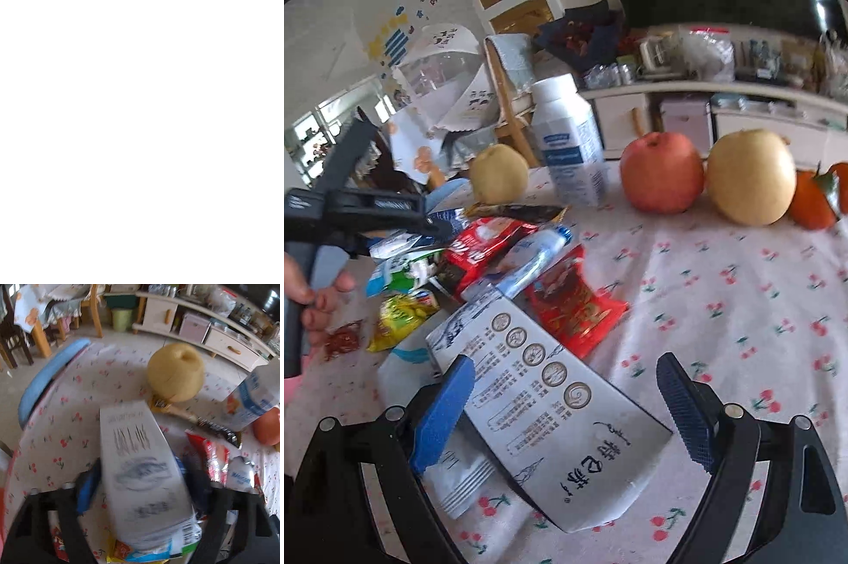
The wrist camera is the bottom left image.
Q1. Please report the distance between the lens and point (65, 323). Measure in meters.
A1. About 0.917 m.

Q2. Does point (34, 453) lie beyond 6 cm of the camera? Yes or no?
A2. Yes.

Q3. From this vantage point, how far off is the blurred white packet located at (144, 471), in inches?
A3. About 3.4 in.

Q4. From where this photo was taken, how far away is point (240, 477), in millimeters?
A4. About 124 mm.

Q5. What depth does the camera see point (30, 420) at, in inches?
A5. About 6.1 in.

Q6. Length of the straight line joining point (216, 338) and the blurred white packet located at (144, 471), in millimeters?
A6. About 1204 mm.

